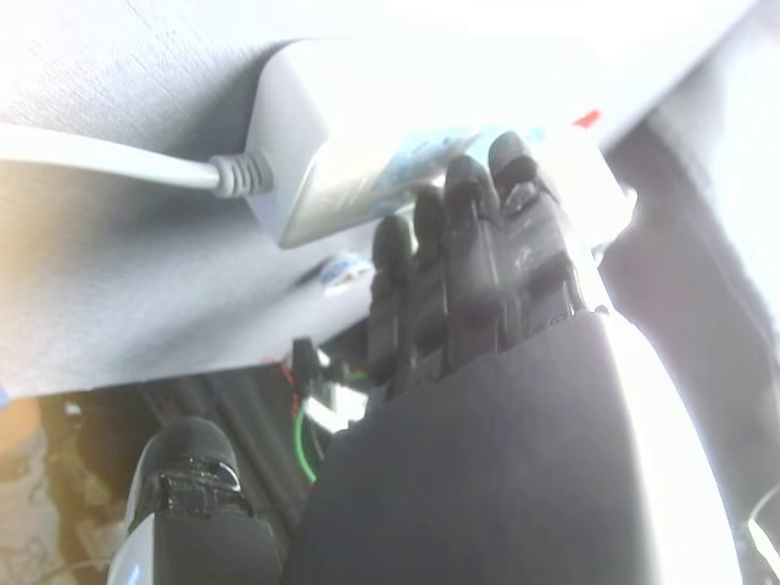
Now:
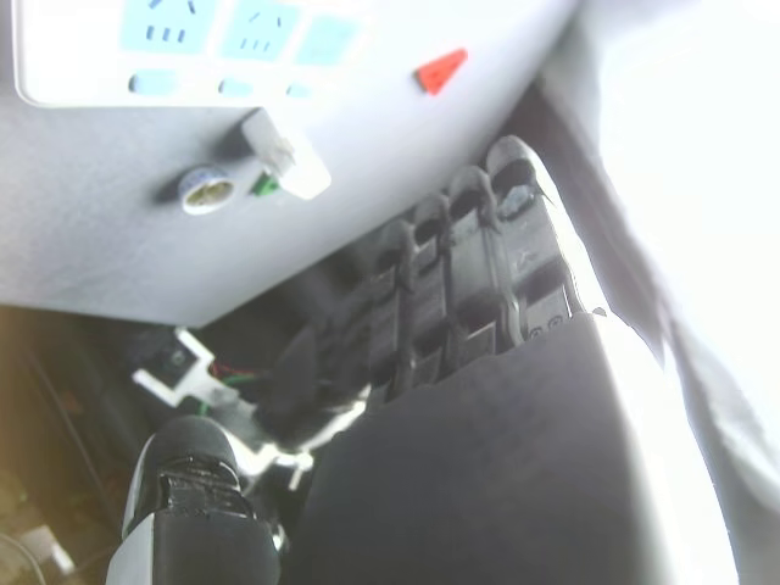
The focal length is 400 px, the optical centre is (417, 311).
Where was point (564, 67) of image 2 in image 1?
[684, 102]
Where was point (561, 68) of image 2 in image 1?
[679, 103]
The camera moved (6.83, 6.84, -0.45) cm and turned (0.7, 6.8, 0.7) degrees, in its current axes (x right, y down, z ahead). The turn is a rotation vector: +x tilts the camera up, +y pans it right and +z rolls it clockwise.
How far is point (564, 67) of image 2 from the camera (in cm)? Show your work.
In image 1: (684, 102)
Lens distortion: small
Without the rotation = (684, 102) rotated by (-0.7, -6.8, -0.7) degrees = (617, 119)
Shift in x = 617 - 564 = 53 px
Pixels from centre = 617 - 417 = 200 px
Depth = (focal length * move right - pixels from centre * move ahead) / shift = (400 * 6.83 - 200 * (-0.45)) / 53 = (2732 - (-90)) / 53 = 2822 / 53 = 53.2 cm
